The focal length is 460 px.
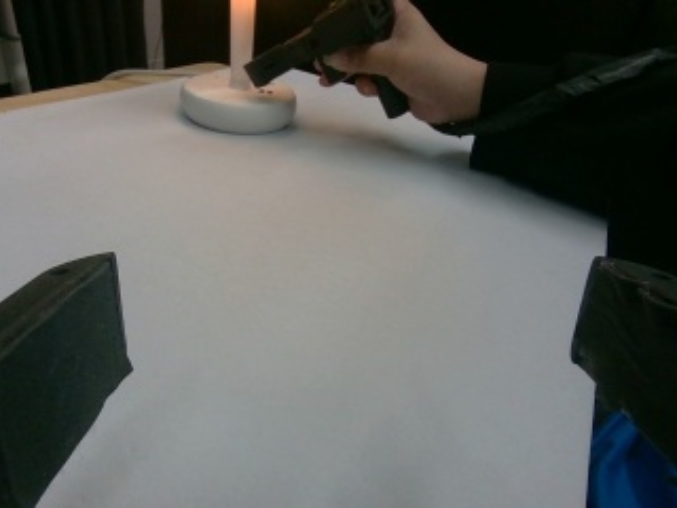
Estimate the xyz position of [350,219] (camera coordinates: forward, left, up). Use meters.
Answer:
(0.331, -0.008, 0.025)

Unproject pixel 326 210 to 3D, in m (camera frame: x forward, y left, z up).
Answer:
(0.338, 0.009, 0.032)

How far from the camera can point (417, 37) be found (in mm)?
388

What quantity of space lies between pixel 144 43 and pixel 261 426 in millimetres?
1163

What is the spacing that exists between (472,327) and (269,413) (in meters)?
0.124

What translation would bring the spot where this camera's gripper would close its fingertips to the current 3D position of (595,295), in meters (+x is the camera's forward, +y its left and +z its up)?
(-0.024, -0.047, 0.000)

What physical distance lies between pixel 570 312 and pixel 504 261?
5.3 centimetres

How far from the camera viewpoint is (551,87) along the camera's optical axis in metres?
0.381

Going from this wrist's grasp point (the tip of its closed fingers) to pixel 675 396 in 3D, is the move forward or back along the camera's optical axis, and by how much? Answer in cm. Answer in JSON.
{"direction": "back", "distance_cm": 3.8}

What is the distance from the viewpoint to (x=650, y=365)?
8.0 cm

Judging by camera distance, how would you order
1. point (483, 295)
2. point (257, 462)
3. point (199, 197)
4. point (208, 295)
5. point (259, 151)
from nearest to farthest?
point (257, 462)
point (208, 295)
point (483, 295)
point (199, 197)
point (259, 151)

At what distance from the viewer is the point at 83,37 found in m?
1.044

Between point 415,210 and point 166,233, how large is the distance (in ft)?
0.610

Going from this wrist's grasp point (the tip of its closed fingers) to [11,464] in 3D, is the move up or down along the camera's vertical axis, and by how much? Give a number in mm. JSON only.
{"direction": "down", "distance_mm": 22}

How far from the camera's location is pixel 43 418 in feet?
0.216

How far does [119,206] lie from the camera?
29.7cm

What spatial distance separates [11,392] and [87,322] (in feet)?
0.061

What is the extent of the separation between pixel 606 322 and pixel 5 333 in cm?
10.0

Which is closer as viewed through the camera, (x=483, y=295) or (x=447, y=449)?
(x=447, y=449)

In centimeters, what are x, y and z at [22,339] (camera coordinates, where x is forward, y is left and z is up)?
(6.1, 4.5, -1.2)

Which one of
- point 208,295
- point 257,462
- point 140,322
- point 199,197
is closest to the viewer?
point 257,462

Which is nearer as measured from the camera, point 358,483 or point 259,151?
point 358,483

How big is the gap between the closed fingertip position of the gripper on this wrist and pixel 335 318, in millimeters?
130

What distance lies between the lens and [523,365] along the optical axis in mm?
236

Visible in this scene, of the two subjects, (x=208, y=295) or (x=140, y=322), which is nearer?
(x=140, y=322)

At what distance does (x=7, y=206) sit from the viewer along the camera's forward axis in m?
0.277

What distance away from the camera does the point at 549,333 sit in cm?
26.1
